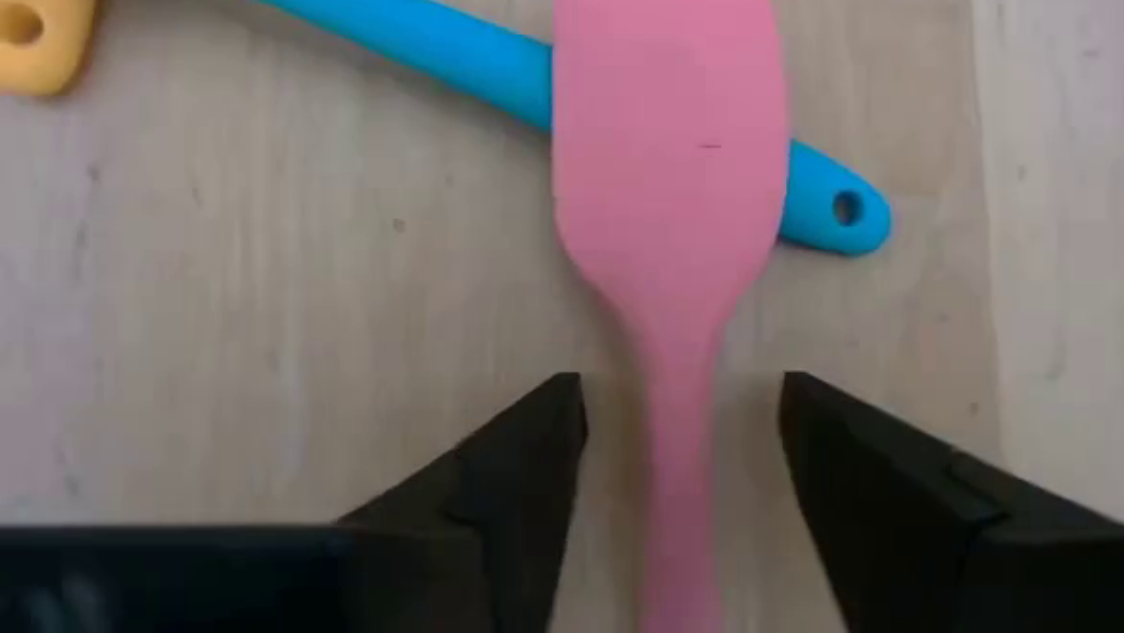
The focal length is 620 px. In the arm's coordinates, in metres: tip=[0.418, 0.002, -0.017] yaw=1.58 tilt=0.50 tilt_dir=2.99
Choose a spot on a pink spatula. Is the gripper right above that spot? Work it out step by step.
Pink spatula: pixel (668, 154)
Going straight down, the gripper lands at: (676, 395)
Offset right in the picture ≈ -0.007 m
Offset up in the picture ≈ 0.032 m
Picture right, in the arm's axes = (cos(yaw), sin(yaw)) = (cos(1.58), sin(1.58)) = (-0.009, 1.000)
Picture up, in the arm's axes = (-sin(yaw), cos(yaw)) = (-1.000, -0.009)
Move = offset right × picture right + offset up × picture up = -0.007 × (-0.009, 1.000) + 0.032 × (-1.000, -0.009) = (-0.032, -0.007) m
Goal = tip + move = (0.418, 0.002) + (-0.032, -0.007) = (0.386, -0.005) m
Length of the move = √((-0.032)² + (-0.007)²) = 0.033 m
Lined up (within 0.02 m)? 0.033 ≥ 0.02, so no
